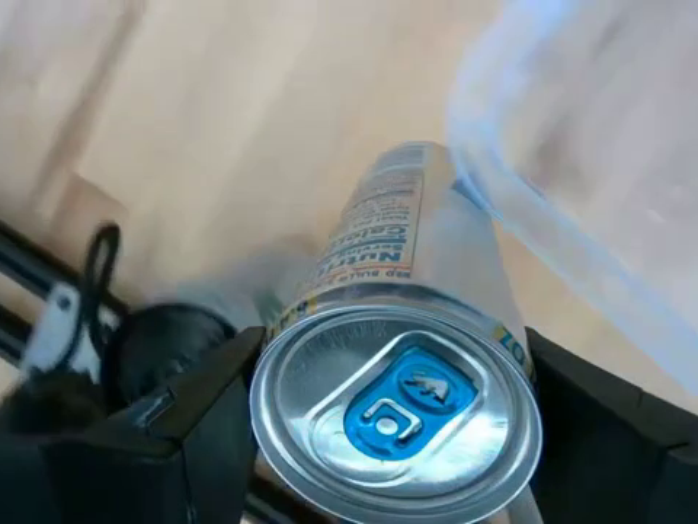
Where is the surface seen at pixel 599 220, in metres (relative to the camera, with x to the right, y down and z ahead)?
(0.142, -0.023, 0.274)

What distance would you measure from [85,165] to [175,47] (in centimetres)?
9.6

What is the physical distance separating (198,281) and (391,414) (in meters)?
0.246

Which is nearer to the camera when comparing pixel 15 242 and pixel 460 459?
pixel 460 459

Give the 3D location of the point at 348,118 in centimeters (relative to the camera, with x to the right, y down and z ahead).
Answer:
(-0.1, -8.4, 27.6)

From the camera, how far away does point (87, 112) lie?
0.289 meters

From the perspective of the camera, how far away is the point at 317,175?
0.284 metres

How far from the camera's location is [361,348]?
80mm

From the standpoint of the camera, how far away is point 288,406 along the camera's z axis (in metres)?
0.084

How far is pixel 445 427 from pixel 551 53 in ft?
0.809

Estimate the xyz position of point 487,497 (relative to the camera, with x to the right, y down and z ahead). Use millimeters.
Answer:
(24, 42, 84)

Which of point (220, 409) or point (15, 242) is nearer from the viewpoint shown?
point (220, 409)

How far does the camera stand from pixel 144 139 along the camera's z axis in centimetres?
28.9

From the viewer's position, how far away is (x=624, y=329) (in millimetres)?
284

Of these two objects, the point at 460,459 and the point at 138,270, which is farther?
the point at 138,270

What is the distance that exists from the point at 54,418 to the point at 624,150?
1.025 ft

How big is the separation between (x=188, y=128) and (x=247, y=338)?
8.94 inches

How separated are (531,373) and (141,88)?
28.8cm

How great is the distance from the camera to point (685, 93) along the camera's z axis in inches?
10.21

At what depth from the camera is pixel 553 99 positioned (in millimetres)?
265

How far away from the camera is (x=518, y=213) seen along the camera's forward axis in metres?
0.277

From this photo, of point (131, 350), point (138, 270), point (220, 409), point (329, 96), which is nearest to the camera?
point (220, 409)

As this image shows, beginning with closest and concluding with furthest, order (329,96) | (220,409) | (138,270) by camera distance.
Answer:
1. (220,409)
2. (329,96)
3. (138,270)
